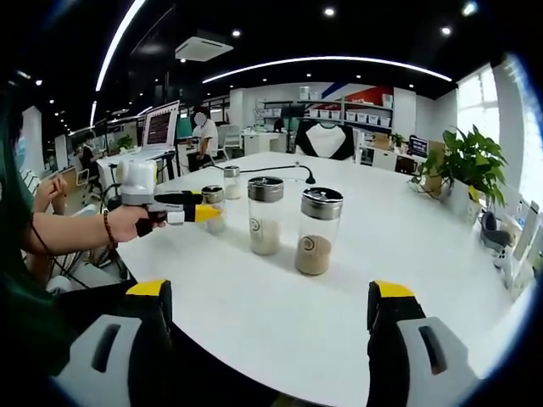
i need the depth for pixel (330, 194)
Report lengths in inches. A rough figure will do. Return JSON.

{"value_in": 9}

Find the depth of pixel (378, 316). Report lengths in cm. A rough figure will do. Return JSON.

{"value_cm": 6}

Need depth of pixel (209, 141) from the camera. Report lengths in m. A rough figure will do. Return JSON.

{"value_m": 2.36}

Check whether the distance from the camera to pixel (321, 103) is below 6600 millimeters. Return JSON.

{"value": true}

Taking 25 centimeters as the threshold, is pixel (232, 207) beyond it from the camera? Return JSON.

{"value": true}

